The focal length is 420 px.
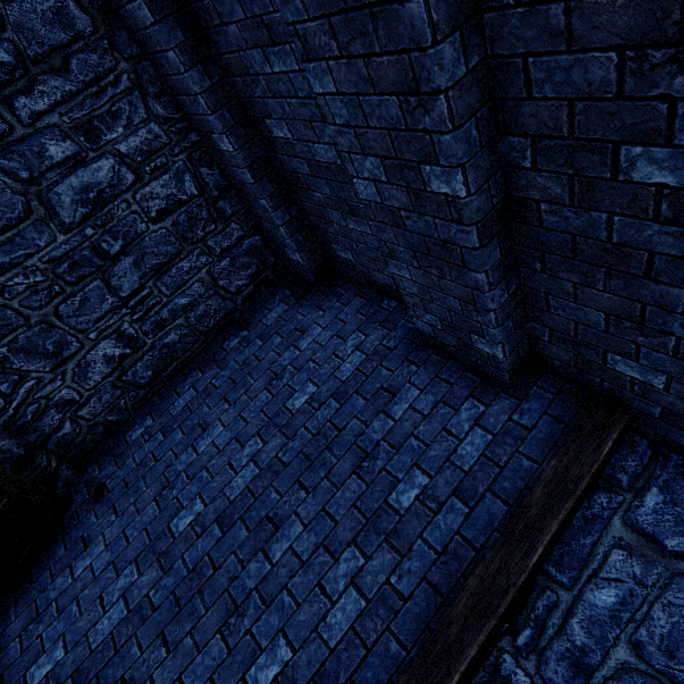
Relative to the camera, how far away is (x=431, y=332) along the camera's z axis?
3814 millimetres

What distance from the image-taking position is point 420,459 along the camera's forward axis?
11.5ft

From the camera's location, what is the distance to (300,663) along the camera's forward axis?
300cm

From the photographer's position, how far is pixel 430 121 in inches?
76.1

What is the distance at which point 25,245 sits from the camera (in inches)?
152

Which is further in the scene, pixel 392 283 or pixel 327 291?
pixel 327 291

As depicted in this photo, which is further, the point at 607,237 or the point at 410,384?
the point at 410,384

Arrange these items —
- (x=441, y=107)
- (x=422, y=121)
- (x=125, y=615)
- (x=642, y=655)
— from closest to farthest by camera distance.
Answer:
(x=441, y=107)
(x=422, y=121)
(x=642, y=655)
(x=125, y=615)

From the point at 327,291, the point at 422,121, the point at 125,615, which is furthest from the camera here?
the point at 327,291

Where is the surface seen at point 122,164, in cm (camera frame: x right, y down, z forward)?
(-214, -174, 406)

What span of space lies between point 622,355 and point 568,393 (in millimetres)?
728

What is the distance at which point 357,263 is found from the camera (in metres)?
4.65

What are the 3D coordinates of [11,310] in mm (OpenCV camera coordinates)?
(-3103, -313, 4021)

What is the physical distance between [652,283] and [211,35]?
12.0 feet

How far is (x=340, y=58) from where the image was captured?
2.04m

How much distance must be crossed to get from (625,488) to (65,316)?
16.9 feet

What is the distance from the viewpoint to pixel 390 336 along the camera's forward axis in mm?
4412

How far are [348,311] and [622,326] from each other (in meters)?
2.90

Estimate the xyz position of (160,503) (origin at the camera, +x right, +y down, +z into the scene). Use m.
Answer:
(-1.77, 1.56, 4.29)

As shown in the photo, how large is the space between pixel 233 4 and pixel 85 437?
4614 millimetres

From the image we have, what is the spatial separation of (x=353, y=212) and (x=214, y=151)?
5.70 feet

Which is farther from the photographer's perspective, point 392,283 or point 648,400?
point 392,283

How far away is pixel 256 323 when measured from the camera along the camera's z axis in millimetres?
5438
